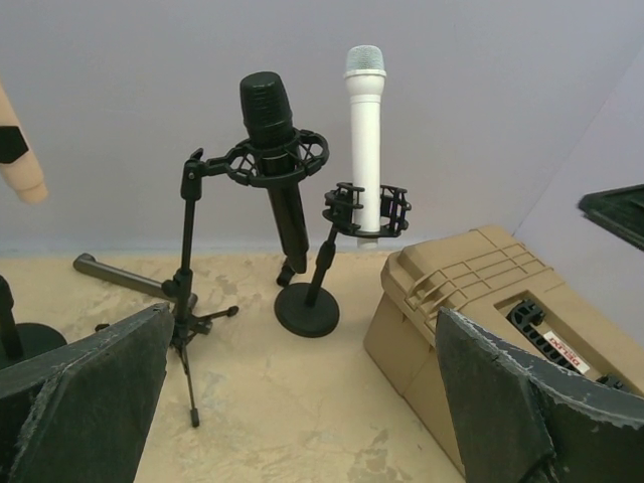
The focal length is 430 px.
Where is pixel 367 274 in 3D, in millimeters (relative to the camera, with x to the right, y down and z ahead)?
(89, 64, 839)

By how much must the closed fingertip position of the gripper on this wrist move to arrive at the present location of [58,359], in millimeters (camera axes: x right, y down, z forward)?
(-51, 0, -54)

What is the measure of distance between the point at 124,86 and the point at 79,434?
58.4 cm

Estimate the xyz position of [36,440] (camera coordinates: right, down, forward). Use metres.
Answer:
(-0.051, 0.036, 0.077)

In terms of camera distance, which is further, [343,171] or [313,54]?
[343,171]

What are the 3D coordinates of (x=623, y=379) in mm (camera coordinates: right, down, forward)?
(340, 156, 477)

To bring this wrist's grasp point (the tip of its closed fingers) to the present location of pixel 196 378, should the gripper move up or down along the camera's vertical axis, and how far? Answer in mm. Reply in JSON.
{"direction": "down", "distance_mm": 160}

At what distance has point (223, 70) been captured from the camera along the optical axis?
0.600 metres

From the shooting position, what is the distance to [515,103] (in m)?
0.792

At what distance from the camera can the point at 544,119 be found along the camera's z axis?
84.2 centimetres

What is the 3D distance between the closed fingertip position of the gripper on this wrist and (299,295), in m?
0.582

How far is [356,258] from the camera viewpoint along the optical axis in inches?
34.16

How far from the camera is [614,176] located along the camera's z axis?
0.848 m

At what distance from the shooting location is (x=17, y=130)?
36.0cm

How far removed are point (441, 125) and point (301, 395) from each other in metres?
0.519

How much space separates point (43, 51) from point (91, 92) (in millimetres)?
65

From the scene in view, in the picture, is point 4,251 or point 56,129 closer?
point 56,129

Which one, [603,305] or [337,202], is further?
[603,305]

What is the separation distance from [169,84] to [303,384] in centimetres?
45.8

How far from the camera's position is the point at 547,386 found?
3.16 inches

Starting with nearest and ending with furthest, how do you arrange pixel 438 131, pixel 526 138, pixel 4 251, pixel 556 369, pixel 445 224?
1. pixel 556 369
2. pixel 4 251
3. pixel 438 131
4. pixel 526 138
5. pixel 445 224

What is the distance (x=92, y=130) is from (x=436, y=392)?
59.1 centimetres

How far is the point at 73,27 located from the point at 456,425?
1.974 ft

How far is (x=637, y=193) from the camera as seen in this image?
0.330 meters

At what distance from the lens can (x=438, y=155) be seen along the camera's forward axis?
82.1cm

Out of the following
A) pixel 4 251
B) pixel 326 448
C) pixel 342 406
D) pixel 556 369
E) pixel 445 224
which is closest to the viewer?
pixel 556 369

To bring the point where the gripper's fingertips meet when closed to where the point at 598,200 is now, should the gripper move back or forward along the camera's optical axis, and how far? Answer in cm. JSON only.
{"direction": "forward", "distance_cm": 19.2}
